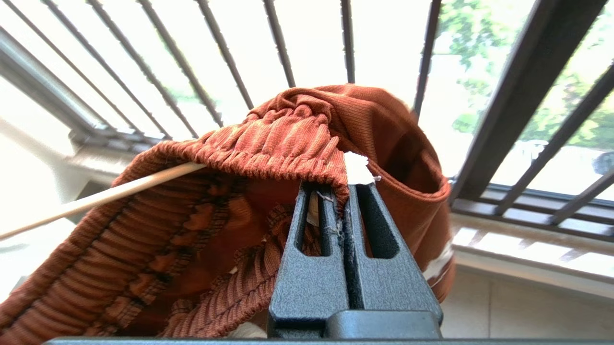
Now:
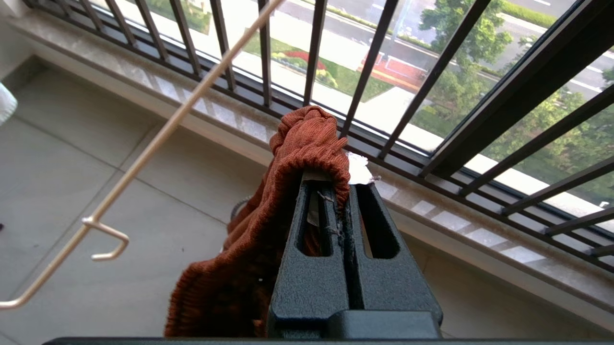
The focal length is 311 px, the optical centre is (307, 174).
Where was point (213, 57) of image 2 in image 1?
hidden
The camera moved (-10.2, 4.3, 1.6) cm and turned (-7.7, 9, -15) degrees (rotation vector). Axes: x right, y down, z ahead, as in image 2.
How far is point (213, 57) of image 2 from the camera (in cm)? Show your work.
Same point in image 1: hidden, so can't triangulate
Depth by eye: about 105.2 cm
